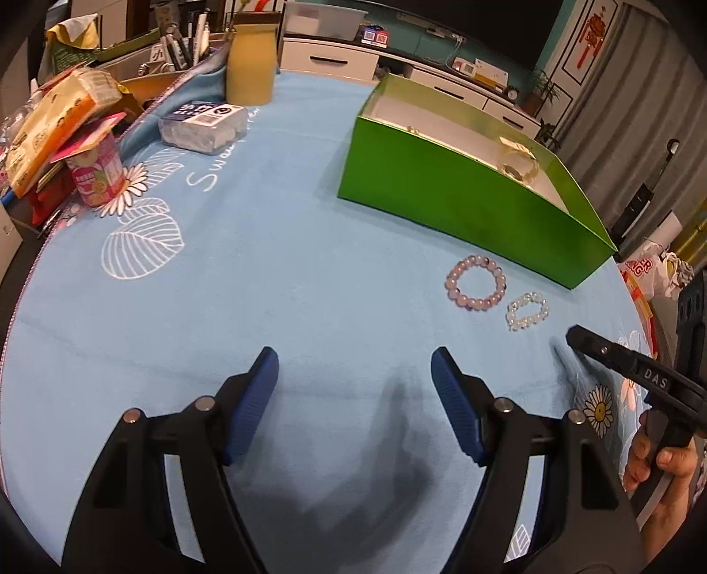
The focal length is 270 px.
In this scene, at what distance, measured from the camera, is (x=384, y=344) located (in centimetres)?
15.3

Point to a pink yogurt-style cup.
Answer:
(100, 170)

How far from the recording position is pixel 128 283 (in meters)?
0.130

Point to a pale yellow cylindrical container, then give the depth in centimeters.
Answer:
(252, 66), 24.5 centimeters

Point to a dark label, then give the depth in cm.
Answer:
(188,111), 20.2 cm

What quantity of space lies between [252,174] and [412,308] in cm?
16.9

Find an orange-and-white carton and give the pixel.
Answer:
(53, 128)

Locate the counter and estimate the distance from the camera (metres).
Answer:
[274, 265], 0.165 metres

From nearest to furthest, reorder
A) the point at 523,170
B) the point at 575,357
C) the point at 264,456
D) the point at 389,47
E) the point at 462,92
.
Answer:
the point at 264,456 → the point at 575,357 → the point at 523,170 → the point at 389,47 → the point at 462,92

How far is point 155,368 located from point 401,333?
14.4cm

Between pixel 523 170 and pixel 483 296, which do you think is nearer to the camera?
pixel 483 296

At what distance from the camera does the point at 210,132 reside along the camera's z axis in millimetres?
197

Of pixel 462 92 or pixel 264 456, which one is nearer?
pixel 264 456

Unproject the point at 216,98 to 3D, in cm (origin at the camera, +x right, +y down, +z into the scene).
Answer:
(-18.0, -24.0, 26.5)

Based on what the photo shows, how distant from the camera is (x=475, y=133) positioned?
30.8cm

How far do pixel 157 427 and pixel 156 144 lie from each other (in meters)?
0.288

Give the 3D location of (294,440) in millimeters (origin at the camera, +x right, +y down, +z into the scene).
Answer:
(-29, 78, 112)

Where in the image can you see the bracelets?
(476,284)

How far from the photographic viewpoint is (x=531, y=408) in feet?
0.480

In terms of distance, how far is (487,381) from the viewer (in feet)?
0.500

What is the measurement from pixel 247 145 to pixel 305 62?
1.593 meters

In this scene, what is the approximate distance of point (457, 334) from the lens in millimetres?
168

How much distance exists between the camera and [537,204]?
0.169 metres
